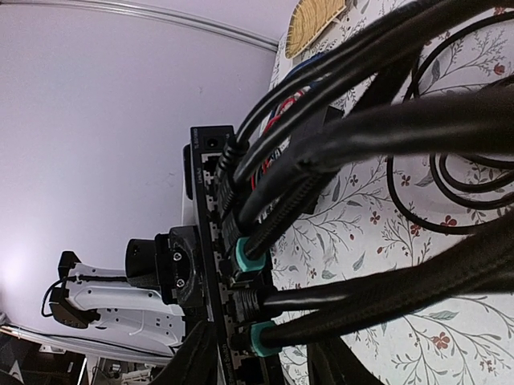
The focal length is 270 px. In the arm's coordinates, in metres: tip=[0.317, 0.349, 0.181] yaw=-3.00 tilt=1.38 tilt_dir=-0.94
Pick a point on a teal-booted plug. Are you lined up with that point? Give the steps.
Teal-booted plug: pixel (259, 349)
Going straight down, the gripper lands at: (262, 330)
Offset right in the image ≈ 0.018 m
Offset up in the image ≈ -0.008 m
Image right, in the arm's axes = (cos(yaw), sin(yaw)) = (cos(-3.00), sin(-3.00)) = (-0.990, -0.141)
Image up, in the arm's axes = (-sin(yaw), cos(yaw)) = (0.141, -0.990)
Move = offset right * image right + offset up * image up = 0.018 * (-0.990, -0.141) + (-0.008) * (0.141, -0.990) = (-0.019, 0.005) m
Goal = tip + move = (0.317, 0.349) + (-0.019, 0.005) = (0.298, 0.354) m
Distance to move = sqrt((-0.019)^2 + 0.005^2) = 0.01965 m
Lined up (within 0.02 m)? 0.01965 < 0.02, so yes
